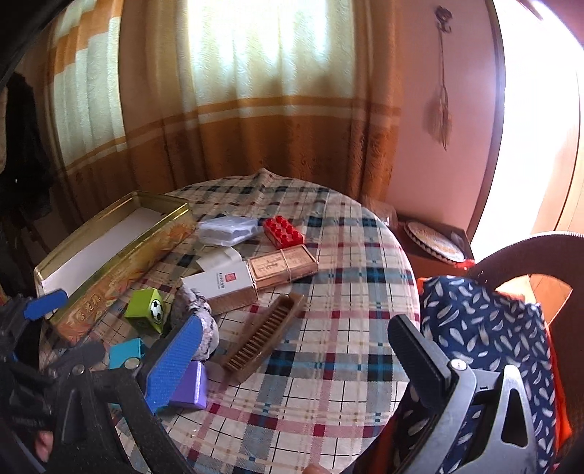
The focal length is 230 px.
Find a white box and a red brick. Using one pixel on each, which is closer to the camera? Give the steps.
White box: pixel (222, 285), depth ≈ 21.2 cm
Red brick: pixel (283, 231), depth ≈ 29.7 cm
Depths: 21.2 < 29.7
Closer: white box
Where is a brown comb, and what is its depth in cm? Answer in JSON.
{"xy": [267, 334], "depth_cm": 18.2}
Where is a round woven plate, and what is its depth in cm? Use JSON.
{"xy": [434, 243], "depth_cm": 63.9}
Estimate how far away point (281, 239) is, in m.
0.28
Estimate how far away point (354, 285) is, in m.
0.23
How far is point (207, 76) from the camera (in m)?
0.51
